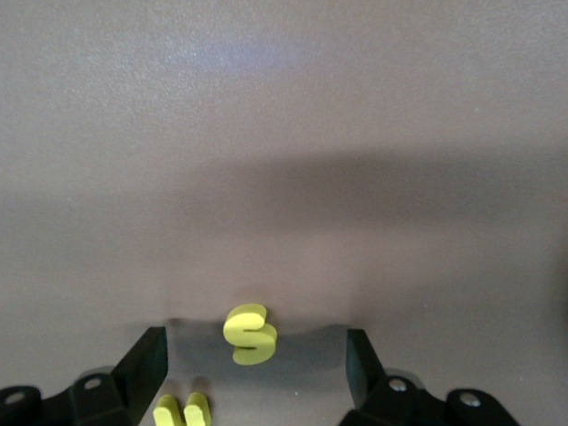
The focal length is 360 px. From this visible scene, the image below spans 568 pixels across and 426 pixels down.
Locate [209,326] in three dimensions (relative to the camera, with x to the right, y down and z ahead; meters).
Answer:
(-0.033, 0.050, 0.156)

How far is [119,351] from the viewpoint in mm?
161

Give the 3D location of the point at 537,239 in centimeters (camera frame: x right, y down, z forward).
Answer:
(10.1, 1.0, 14.0)

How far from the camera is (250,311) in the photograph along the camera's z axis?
0.148 metres

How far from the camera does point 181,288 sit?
0.498 ft

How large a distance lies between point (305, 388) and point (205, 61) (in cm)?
14.5

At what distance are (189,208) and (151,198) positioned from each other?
1.6 cm

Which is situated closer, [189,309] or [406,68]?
[406,68]

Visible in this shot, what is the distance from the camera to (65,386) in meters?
0.167

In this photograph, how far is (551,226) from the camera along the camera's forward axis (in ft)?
0.455

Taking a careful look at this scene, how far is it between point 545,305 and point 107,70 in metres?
0.199

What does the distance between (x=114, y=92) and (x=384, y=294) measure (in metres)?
0.134

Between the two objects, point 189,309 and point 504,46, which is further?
point 189,309

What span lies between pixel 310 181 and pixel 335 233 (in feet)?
0.077

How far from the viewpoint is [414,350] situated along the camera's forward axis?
15.4 centimetres

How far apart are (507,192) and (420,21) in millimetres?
72

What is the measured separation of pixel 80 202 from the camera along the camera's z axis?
14.4 cm

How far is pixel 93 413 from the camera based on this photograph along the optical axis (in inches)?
3.78

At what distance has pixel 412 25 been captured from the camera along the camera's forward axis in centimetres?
12.4

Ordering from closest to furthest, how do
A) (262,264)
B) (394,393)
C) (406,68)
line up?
(394,393) → (406,68) → (262,264)

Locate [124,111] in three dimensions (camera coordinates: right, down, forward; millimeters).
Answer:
(-61, -39, 135)

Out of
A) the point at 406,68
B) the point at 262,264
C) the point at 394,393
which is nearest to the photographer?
the point at 394,393

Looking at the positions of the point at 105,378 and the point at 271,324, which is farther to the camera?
the point at 271,324
